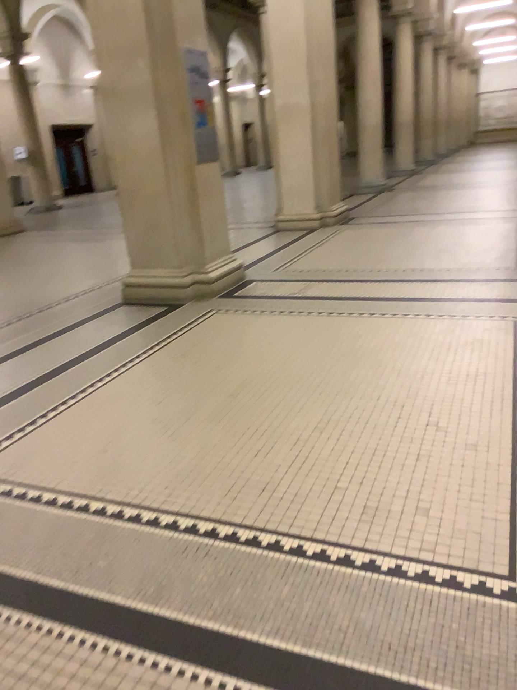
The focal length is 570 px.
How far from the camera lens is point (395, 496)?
210 centimetres

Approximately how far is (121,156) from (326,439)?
11.1 ft

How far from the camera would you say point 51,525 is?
2.14 m

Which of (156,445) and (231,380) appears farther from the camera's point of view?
(231,380)

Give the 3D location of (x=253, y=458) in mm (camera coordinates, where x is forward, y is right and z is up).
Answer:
(2467, -18, -523)

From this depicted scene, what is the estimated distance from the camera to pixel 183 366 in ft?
11.8

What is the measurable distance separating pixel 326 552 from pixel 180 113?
13.2 ft

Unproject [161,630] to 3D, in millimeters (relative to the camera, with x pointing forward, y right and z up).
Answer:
(1614, -272, -832)

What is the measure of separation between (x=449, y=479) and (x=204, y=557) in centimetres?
97

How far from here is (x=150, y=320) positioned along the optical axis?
4.64 m

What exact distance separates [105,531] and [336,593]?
886 millimetres

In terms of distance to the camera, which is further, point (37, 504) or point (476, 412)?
point (476, 412)

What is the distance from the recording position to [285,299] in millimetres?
4867

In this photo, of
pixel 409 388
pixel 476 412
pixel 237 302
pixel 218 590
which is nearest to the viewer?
pixel 218 590

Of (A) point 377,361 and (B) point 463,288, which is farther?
(B) point 463,288

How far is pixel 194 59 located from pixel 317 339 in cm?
276

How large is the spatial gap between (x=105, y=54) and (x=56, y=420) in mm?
3168

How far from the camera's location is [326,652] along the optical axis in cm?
149

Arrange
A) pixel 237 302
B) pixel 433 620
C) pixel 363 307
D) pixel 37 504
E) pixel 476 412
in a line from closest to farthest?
1. pixel 433 620
2. pixel 37 504
3. pixel 476 412
4. pixel 363 307
5. pixel 237 302

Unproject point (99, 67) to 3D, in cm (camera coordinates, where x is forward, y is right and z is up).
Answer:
(470, -130, 223)

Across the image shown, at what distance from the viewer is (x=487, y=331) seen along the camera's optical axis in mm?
3672

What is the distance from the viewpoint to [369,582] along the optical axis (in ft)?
5.62

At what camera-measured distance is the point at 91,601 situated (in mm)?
1758
